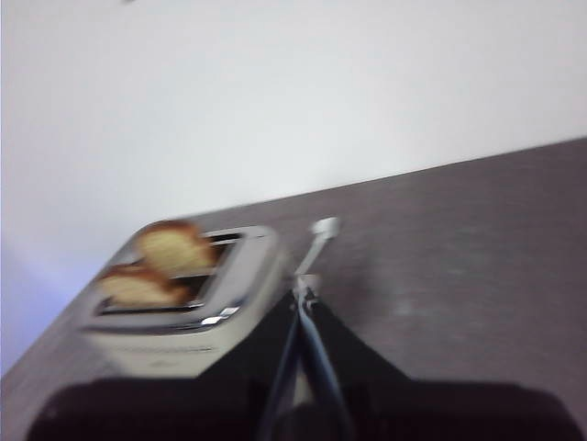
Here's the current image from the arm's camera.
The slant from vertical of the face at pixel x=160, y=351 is 1 degree.
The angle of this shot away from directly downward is 61 degrees.
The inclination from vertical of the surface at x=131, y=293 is 3 degrees.
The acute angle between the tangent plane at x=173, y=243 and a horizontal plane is 85 degrees.
